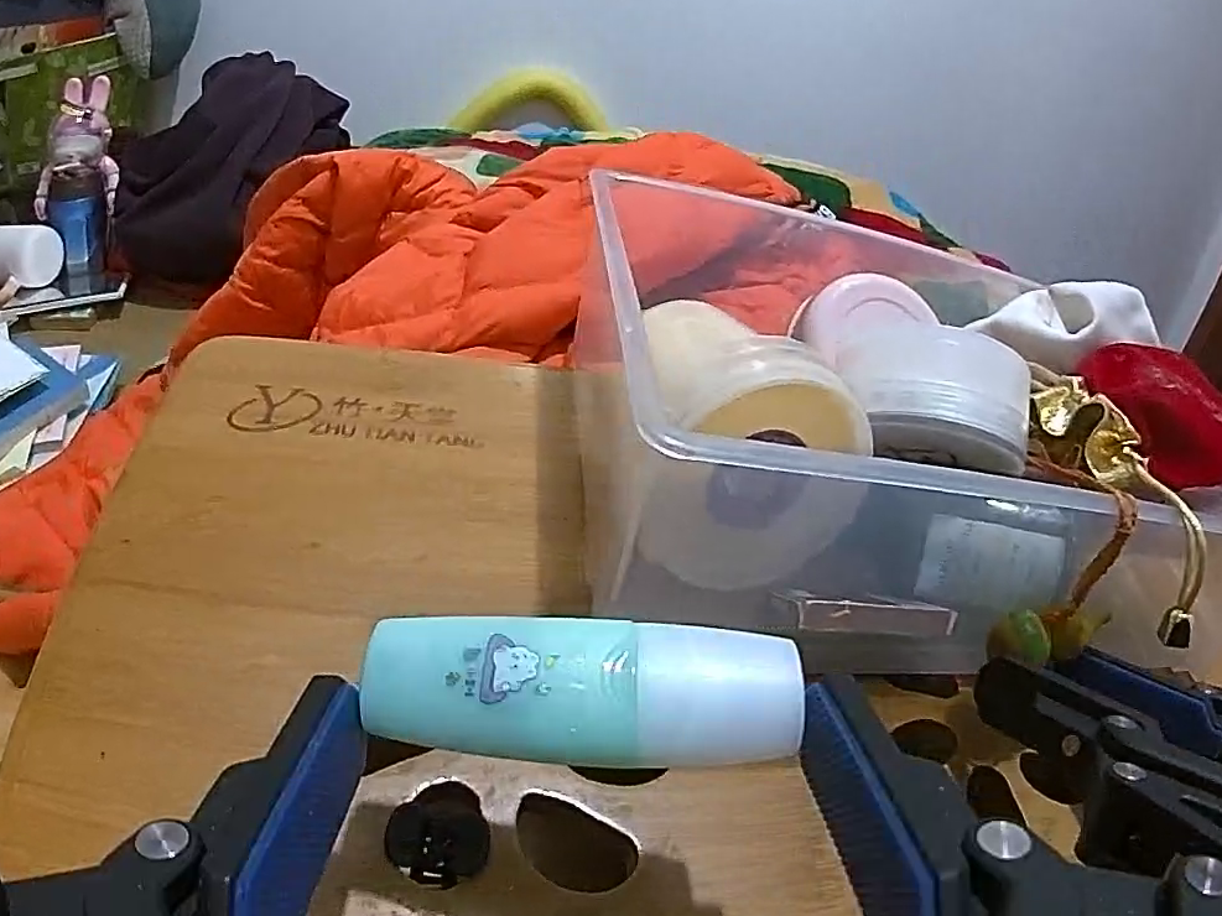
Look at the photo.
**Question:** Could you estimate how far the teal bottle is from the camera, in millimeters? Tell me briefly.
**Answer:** Depth: 101 mm.

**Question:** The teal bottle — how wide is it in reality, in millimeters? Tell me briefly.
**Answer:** About 21 mm, judging by the image.

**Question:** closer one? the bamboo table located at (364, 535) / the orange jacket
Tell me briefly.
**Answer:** Going with the bamboo table.

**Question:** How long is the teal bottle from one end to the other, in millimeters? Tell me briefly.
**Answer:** About 64 mm, I think.

